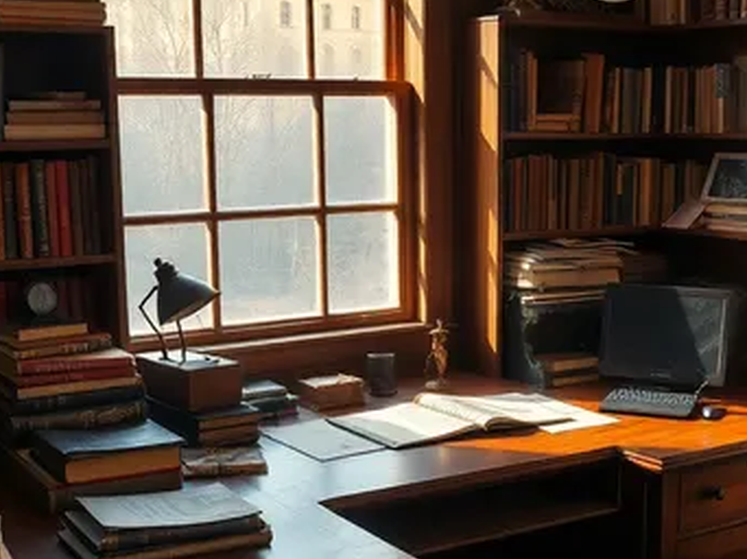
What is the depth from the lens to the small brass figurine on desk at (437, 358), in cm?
361.7
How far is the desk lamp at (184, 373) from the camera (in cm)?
293.0
